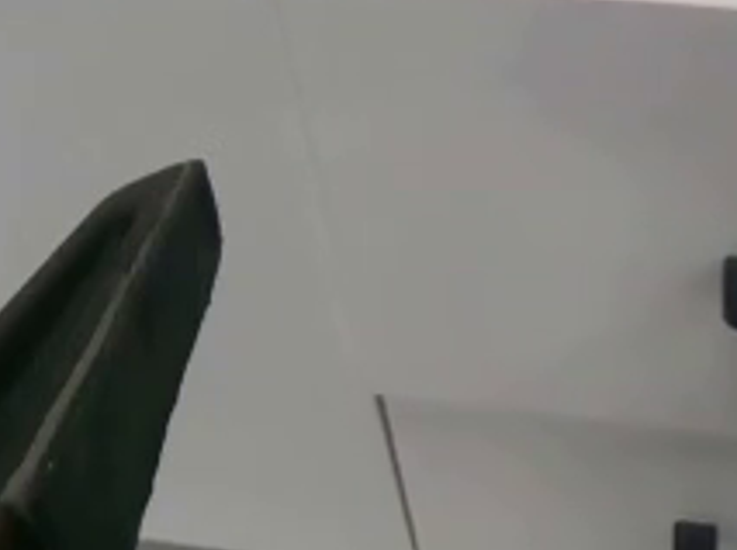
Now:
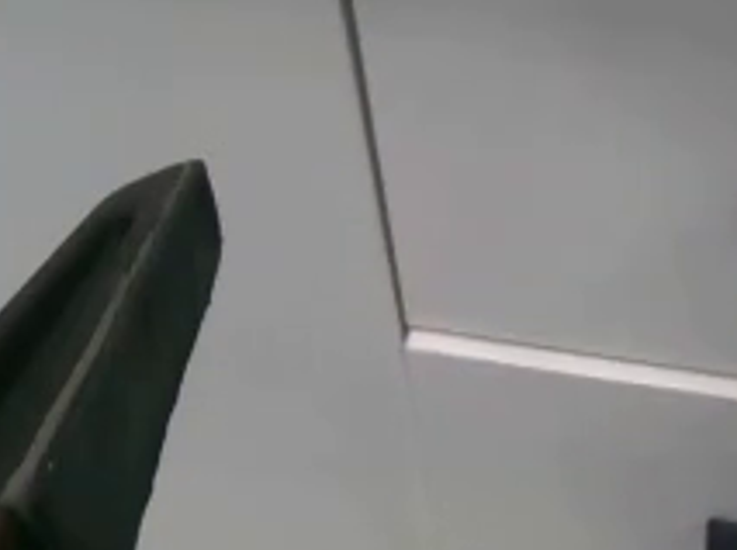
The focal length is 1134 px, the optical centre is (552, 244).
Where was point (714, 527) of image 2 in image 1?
[732, 248]
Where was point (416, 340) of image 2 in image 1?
out of view
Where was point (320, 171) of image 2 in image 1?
out of view
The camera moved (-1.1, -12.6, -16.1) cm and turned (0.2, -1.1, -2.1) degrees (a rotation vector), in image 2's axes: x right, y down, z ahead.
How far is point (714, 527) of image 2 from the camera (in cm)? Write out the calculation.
Match in image 1: (732, 248)
Lens distortion: small
With the camera's turn undone = (732, 248) rotated by (-0.2, 1.1, 2.1) degrees = (754, 259)
Disparity in y = 259 - 527 = -268 px
Pixels from centre = 259 - 244 = 15 px
Depth = (focal length · move down - pixels from centre · move ahead) / disparity = (1134 · (-12.6) - 15 · (-16.1)) / (-268) = (-14288.4 - (-241.5)) / (-268) = -14046.9 / (-268) = 52.4 cm
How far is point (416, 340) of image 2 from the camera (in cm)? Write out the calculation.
Match in image 1: out of view, so can't triangulate
Estimated depth ≈ 46.0 cm
